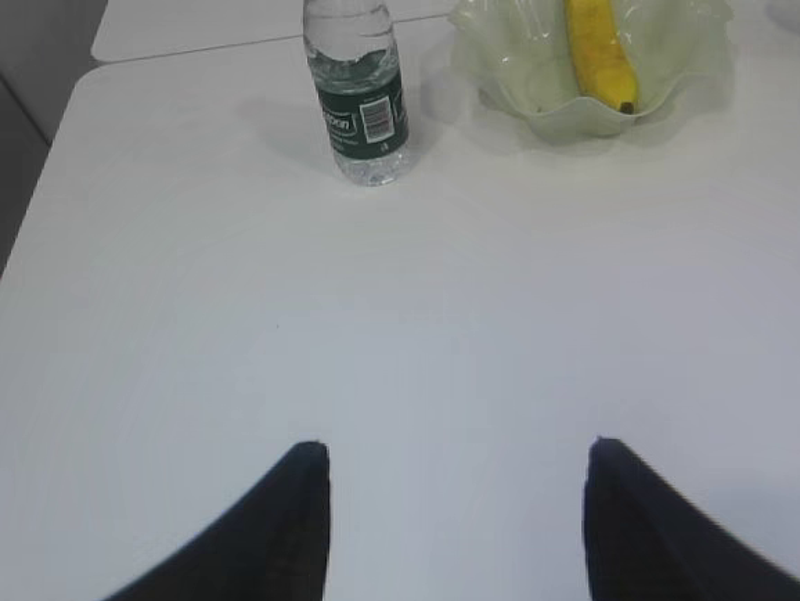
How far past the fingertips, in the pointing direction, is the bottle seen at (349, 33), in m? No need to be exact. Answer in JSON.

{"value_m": 0.36}

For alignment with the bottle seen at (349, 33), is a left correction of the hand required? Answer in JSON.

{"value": true}

